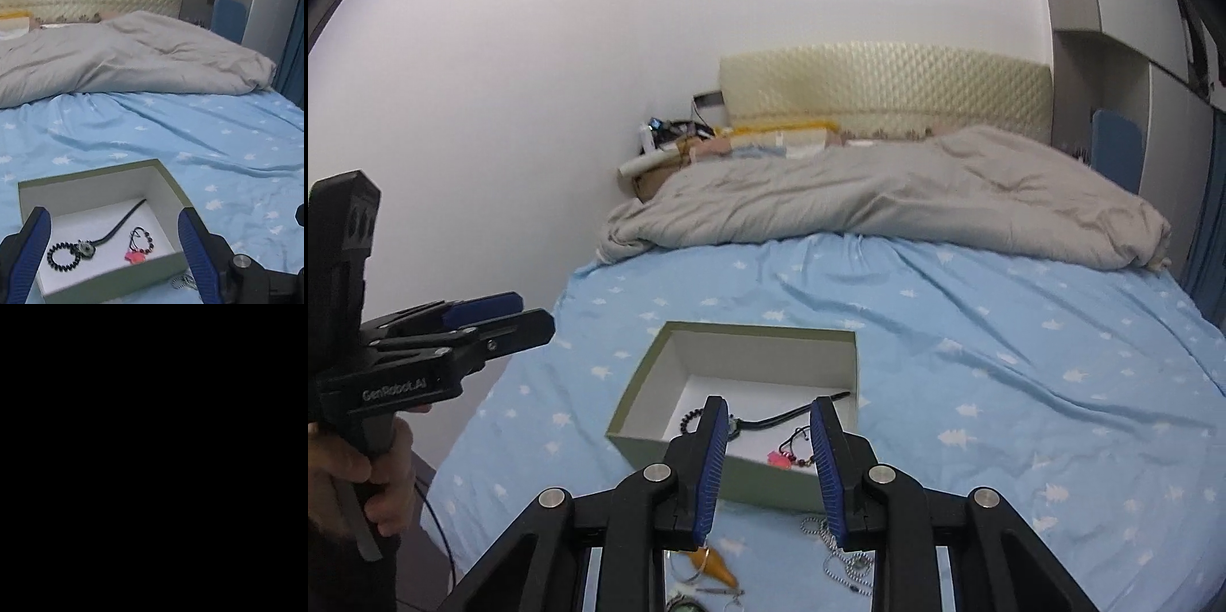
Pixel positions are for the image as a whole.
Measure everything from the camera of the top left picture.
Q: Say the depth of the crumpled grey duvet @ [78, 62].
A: 29.0 inches.
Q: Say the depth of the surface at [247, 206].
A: 21.6 inches.
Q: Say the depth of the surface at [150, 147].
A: 24.0 inches.
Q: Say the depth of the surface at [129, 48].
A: 40.2 inches.
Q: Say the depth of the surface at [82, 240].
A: 15.9 inches.
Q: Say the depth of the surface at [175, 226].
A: 16.7 inches.
